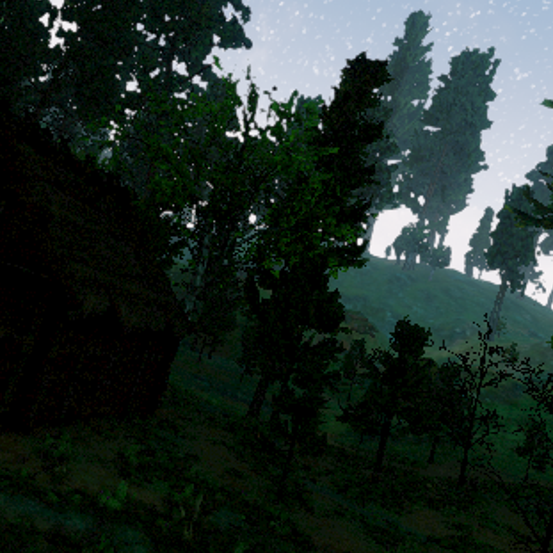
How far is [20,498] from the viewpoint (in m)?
9.59

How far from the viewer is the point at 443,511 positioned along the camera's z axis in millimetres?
20031

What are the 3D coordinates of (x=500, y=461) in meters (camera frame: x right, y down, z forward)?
(14.50, 12.11, 41.09)

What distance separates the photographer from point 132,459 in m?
13.5

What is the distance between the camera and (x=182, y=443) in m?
17.9

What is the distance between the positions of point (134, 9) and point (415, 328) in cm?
5376

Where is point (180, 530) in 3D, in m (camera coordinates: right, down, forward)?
(-1.79, 4.48, 10.29)

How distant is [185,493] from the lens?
12.2 meters

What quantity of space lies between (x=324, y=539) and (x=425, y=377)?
1090 cm

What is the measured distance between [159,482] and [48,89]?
5842cm

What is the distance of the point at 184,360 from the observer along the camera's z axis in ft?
157

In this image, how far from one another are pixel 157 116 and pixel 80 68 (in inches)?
410

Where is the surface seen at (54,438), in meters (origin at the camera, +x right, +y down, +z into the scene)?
(-5.32, 3.77, 13.10)

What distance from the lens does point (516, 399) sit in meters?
60.6

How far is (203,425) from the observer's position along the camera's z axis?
72.1 feet

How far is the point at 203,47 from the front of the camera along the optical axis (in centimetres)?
6484

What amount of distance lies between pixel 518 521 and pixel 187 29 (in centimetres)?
5729

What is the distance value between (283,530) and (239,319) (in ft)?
176
